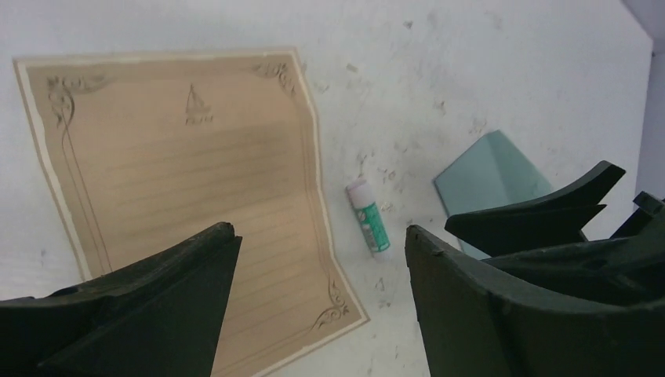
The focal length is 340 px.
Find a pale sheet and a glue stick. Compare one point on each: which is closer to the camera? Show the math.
Pale sheet: pixel (176, 137), depth ≈ 24.5 cm
Glue stick: pixel (358, 190), depth ≈ 31.4 cm
Depths: 24.5 < 31.4
Answer: pale sheet
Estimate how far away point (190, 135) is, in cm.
25.0
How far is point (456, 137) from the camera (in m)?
0.40
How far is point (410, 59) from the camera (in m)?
0.36
